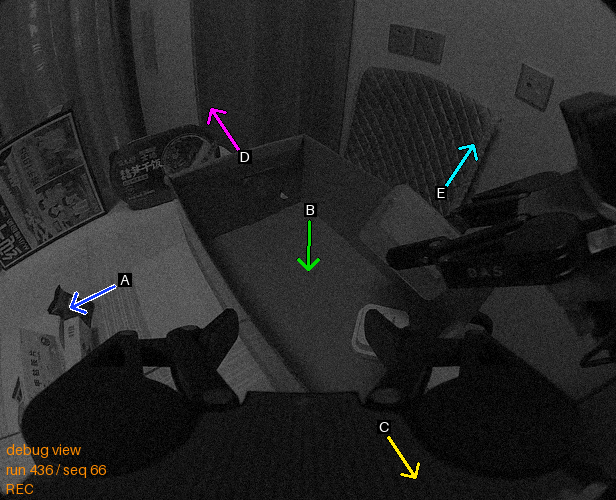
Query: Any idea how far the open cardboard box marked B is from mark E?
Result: That's roughly 0.490 metres.
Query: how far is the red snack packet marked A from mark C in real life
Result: That's roughly 0.406 metres.
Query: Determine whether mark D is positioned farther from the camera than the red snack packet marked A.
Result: Yes
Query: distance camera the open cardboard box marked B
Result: The open cardboard box marked B sits about 0.380 metres away.
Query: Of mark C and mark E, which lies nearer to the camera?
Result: Mark C is in front.
